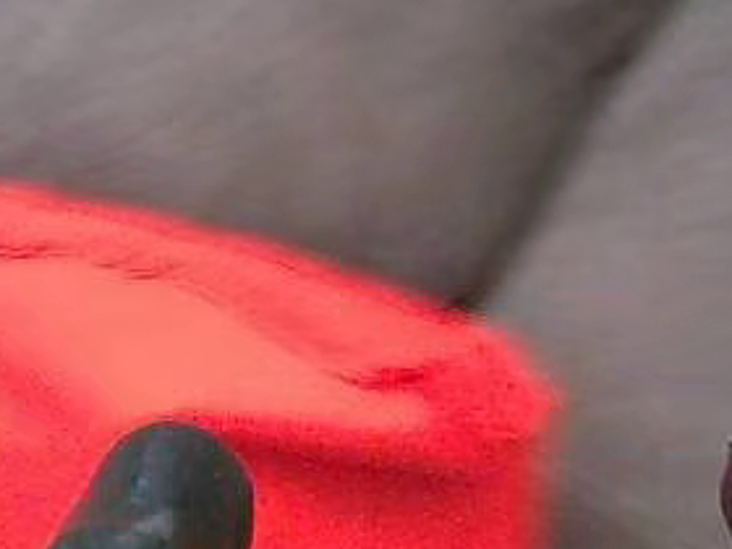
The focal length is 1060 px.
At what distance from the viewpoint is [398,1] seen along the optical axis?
31.0 cm

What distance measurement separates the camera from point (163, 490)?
8.1cm

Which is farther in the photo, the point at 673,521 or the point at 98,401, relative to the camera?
the point at 673,521

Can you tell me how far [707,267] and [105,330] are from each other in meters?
0.162

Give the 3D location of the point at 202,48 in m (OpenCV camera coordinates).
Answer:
(-0.044, -0.059, 0.289)

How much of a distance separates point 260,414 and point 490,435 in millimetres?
56

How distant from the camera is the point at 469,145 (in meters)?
0.322

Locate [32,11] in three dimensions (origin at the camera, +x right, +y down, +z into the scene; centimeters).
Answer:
(-9.0, -7.0, 29.3)

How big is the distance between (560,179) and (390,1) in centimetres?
7.5

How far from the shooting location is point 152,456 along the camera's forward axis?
0.087 meters

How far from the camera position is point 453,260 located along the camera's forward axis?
323mm

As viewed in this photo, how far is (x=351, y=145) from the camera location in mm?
299

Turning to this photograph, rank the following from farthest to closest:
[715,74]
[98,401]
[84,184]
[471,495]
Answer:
[715,74], [84,184], [471,495], [98,401]

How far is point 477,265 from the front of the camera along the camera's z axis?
0.329 meters

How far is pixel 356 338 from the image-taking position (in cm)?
22.2

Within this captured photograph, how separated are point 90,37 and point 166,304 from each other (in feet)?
0.334

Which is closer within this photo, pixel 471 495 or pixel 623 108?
pixel 471 495

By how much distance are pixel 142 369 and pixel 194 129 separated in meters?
0.094

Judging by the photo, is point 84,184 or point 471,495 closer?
point 471,495

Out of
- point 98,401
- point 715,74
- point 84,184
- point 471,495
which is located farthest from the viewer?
point 715,74

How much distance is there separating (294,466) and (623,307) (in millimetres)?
119

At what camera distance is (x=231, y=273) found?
0.229 metres

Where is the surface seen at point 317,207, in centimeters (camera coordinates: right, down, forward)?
(-1.4, -1.8, 29.5)
